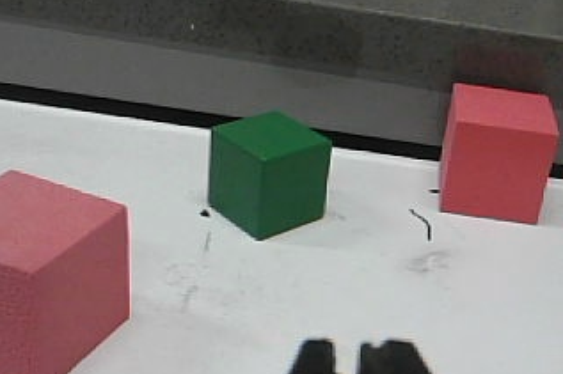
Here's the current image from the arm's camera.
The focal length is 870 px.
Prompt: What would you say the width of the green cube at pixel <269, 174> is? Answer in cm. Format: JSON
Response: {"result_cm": 6.5}

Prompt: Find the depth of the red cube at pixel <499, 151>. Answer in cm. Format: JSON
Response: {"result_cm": 49.2}

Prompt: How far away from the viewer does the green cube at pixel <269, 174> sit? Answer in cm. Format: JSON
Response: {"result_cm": 44.5}

